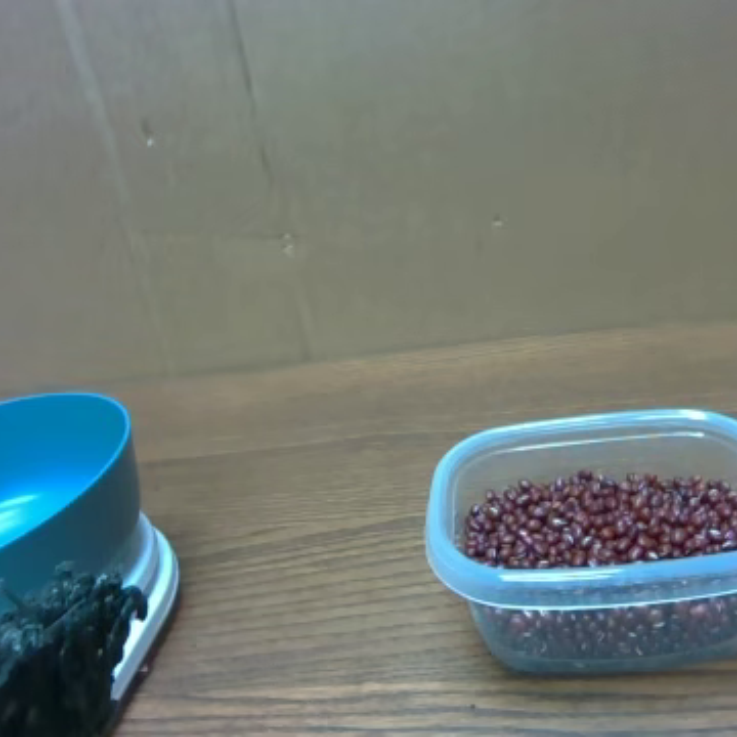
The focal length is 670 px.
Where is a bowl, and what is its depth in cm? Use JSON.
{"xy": [660, 615], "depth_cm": 25.4}
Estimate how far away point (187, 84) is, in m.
0.545
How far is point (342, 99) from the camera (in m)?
0.548
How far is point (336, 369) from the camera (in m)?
0.619
